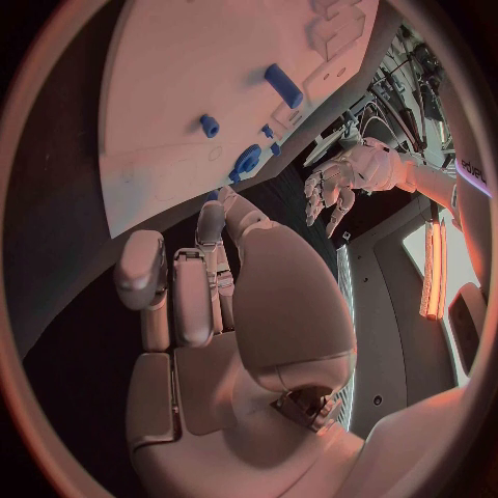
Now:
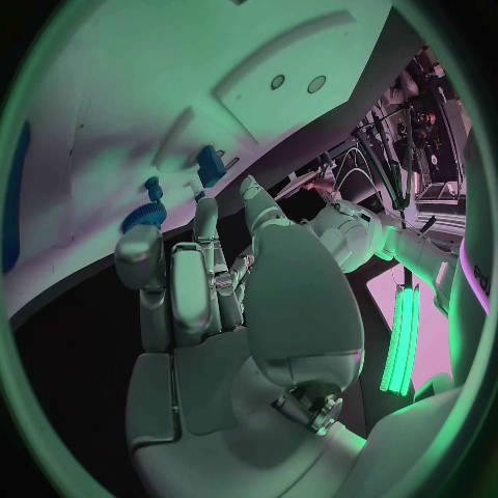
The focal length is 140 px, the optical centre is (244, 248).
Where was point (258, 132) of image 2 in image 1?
[311, 102]
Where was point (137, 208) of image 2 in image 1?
[249, 147]
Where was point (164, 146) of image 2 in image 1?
[278, 109]
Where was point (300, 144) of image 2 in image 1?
[329, 107]
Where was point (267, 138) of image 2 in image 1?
[313, 105]
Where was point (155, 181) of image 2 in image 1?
[266, 128]
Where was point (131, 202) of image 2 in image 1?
[249, 141]
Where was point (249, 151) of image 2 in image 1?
[304, 114]
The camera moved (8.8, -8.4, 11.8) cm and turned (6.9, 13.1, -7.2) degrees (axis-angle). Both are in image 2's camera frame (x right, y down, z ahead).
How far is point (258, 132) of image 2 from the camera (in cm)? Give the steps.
Same point in image 1: (311, 102)
Lens distortion: too large to triangulate
Depth: about 12.9 cm
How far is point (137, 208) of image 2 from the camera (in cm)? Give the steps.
Same point in image 1: (249, 147)
Lens distortion: too large to triangulate
Depth: about 12.5 cm
